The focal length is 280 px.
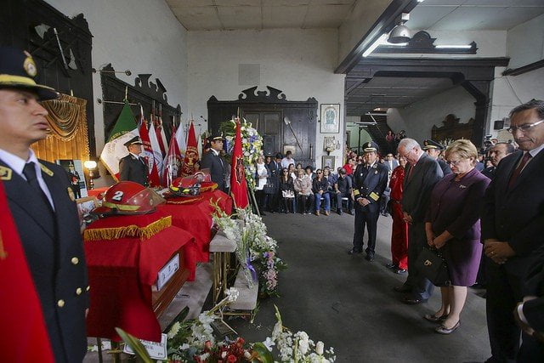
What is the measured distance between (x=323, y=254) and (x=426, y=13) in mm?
6775

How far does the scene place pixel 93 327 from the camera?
1373 mm

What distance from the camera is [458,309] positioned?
2.34m

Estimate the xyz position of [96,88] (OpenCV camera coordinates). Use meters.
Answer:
(-2.43, -1.28, 3.83)

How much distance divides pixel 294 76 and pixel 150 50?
4457 mm

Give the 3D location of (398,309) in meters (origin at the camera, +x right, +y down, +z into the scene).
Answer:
(1.24, 1.26, 2.72)

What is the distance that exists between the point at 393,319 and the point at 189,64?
8812 mm

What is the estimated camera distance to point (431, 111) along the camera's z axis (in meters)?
12.9

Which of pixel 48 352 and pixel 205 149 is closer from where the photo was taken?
pixel 48 352

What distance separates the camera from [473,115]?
9836 millimetres

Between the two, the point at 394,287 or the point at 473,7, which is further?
the point at 473,7

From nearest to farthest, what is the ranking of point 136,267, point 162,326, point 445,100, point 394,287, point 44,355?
point 44,355 → point 136,267 → point 162,326 → point 394,287 → point 445,100

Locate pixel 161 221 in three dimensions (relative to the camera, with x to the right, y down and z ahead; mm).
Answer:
(-660, 238, 1646)

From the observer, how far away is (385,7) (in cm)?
461

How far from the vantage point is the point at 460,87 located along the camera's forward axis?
10672 mm

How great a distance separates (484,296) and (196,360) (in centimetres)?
331

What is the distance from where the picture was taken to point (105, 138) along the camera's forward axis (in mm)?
4051

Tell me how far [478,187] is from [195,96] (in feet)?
27.1

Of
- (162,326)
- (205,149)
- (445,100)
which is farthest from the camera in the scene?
(445,100)

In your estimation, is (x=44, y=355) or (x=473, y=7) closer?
(x=44, y=355)

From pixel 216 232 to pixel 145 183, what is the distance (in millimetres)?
2011

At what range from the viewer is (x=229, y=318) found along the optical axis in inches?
97.0

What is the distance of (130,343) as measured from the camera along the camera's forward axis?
82 centimetres
